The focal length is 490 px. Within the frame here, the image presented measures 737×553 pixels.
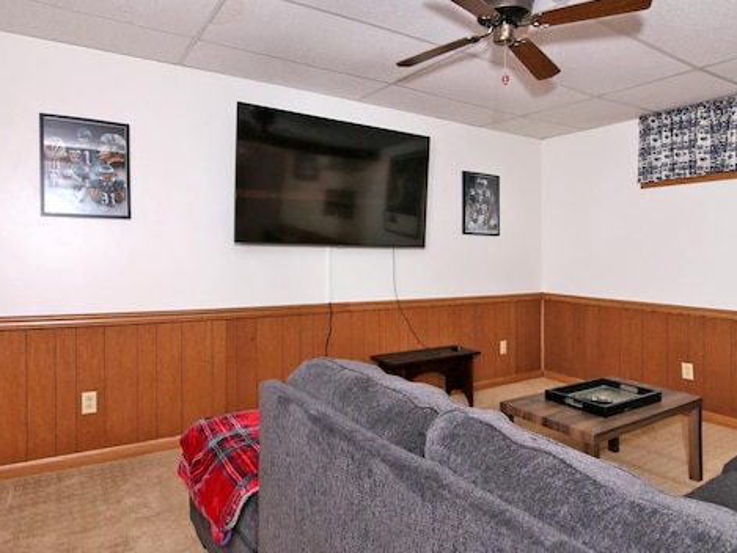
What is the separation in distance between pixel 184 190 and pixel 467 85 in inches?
77.5

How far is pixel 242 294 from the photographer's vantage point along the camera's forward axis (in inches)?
127

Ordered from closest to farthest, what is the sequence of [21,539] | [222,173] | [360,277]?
1. [21,539]
2. [222,173]
3. [360,277]

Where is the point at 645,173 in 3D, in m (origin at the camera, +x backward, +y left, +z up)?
(-4.04, -2.20, 0.83)

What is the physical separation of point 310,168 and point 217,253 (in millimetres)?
836

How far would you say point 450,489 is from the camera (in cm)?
91

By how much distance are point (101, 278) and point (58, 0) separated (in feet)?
4.68

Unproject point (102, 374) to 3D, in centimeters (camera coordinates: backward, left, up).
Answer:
(-276, 154, -57)

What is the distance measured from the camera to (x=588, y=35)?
252 centimetres

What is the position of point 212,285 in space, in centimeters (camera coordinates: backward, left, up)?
(-311, 101, -5)

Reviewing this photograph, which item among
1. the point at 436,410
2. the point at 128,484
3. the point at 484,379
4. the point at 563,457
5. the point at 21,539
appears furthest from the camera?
the point at 484,379

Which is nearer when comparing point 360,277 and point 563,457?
point 563,457

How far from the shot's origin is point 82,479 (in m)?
2.55

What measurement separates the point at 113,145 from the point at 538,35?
2391 mm

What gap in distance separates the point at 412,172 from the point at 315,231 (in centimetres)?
98

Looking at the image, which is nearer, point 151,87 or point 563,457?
point 563,457

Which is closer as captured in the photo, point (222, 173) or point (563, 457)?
point (563, 457)

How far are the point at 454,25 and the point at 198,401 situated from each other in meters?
2.61

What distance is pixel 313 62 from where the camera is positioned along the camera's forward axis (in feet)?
9.37

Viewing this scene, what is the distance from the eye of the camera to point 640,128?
160 inches

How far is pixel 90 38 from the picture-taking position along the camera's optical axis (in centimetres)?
250

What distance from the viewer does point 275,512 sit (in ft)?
4.70

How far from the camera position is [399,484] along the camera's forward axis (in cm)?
99
